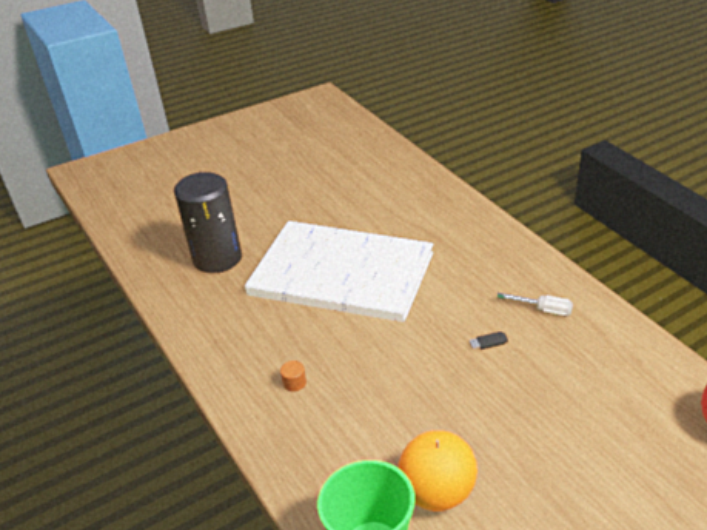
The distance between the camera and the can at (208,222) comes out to 1019 millimeters.
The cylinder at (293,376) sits 884 millimeters from the camera.
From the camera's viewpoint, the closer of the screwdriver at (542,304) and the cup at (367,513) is the cup.
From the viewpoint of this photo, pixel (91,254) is 2513 millimeters away.
